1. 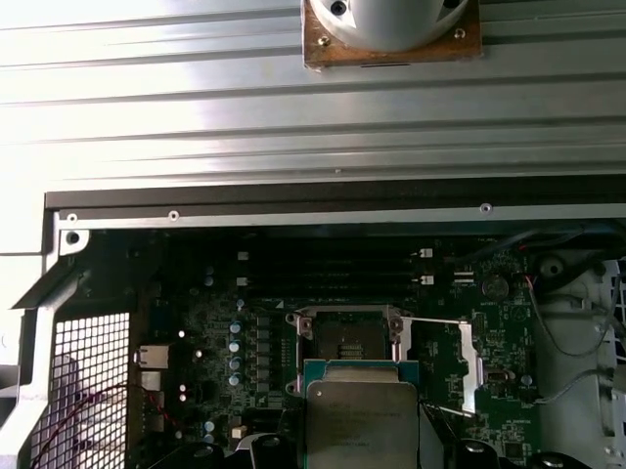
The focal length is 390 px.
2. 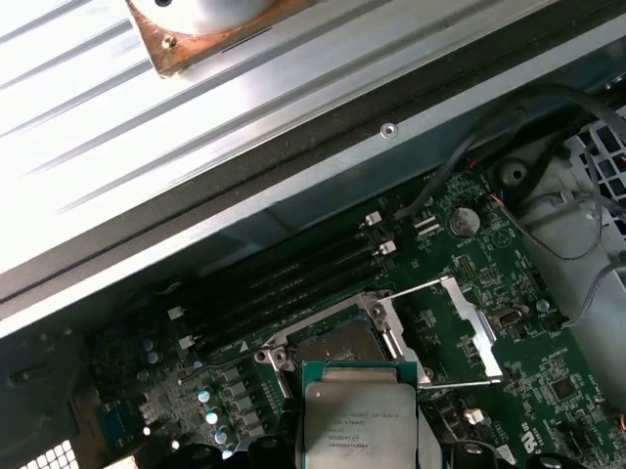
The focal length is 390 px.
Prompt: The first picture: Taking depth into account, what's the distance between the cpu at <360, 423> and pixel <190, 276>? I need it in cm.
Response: 21.7 centimetres.

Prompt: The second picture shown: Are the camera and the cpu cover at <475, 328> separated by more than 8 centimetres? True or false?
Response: True.

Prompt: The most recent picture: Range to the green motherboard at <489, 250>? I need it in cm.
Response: 25.7 centimetres.

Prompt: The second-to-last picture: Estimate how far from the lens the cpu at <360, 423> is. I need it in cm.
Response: 15.0 centimetres.

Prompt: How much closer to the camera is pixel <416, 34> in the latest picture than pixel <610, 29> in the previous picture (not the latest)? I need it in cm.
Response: 4.5 centimetres.

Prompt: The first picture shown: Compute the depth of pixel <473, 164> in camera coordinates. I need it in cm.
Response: 33.6 centimetres.

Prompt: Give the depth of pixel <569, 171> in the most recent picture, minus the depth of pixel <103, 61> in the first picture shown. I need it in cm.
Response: -9.8 centimetres.

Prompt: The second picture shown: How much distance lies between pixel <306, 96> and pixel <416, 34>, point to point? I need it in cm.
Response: 9.6 centimetres.

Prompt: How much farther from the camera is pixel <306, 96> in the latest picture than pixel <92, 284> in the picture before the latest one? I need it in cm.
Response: 8.2 centimetres.

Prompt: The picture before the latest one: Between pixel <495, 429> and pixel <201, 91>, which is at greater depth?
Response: Pixel <201, 91>.

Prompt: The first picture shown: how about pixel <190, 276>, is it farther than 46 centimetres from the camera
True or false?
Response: False.

